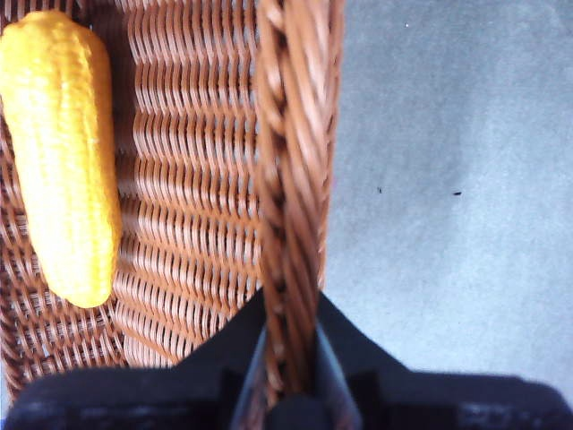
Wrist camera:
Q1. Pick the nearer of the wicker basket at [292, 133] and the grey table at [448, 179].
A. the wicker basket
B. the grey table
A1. A. the wicker basket

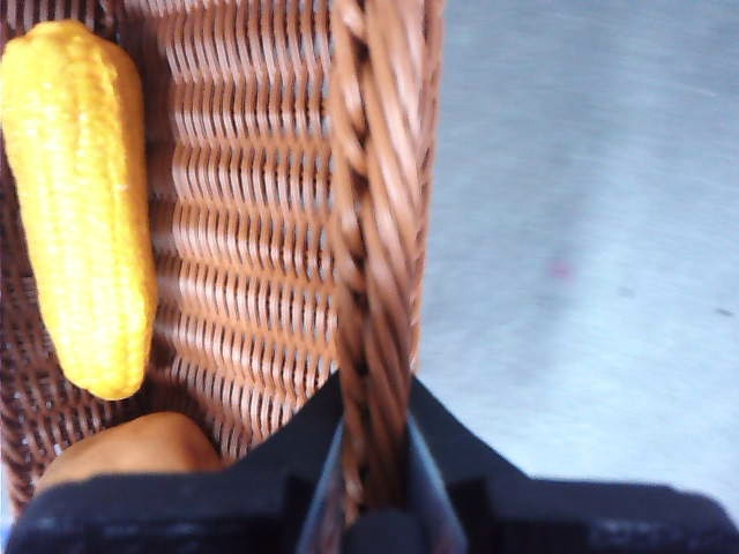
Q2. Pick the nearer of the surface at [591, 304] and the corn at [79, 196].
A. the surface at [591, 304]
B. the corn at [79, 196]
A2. B. the corn at [79, 196]

